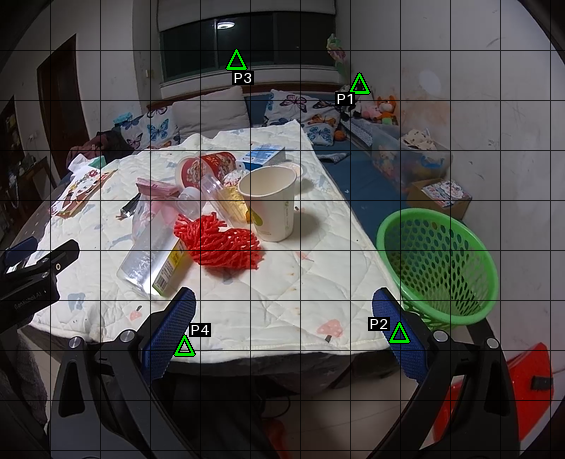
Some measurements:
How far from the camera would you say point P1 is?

Depth: 135.9 centimetres.

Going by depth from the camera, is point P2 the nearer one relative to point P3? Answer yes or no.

Yes

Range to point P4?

18.1 centimetres, roughly.

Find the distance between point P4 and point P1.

Straight line: 185.3 centimetres.

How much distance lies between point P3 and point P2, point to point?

Roughly 275.6 centimetres in a straight line.

